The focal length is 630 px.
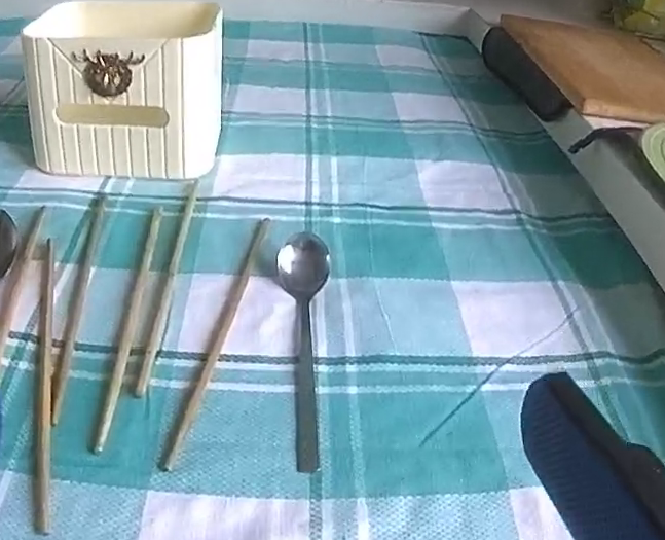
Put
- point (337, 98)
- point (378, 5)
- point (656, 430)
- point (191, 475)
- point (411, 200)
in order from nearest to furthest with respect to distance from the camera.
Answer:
point (191, 475) < point (656, 430) < point (411, 200) < point (337, 98) < point (378, 5)

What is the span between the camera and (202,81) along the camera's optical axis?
479mm

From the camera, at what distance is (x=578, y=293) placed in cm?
44.1

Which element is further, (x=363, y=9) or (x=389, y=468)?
(x=363, y=9)

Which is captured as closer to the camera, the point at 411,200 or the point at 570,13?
the point at 411,200

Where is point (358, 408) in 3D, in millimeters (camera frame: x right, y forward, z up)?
(15, 343, -76)

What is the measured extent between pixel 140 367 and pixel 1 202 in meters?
0.226

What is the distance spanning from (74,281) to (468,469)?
273 mm

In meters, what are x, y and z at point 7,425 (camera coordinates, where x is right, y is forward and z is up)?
(-0.168, 0.296, -0.087)

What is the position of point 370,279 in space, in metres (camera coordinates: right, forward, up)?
(0.026, 0.437, -0.007)

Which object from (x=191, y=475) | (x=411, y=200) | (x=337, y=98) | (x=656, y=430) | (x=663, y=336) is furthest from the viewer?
(x=337, y=98)

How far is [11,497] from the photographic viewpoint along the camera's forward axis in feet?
0.857

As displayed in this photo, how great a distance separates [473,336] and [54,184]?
35.3 cm

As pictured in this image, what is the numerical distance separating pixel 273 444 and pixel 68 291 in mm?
176

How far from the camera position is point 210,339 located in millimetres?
374

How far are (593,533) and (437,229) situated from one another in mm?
411

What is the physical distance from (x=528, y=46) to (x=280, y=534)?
61.8 cm

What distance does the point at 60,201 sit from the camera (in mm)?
472

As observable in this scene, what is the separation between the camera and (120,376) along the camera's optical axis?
0.334 meters

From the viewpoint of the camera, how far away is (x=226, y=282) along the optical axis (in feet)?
1.375

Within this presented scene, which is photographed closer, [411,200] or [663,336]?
[663,336]

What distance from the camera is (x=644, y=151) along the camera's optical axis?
1.562 feet

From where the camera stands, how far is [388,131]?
2.086 feet
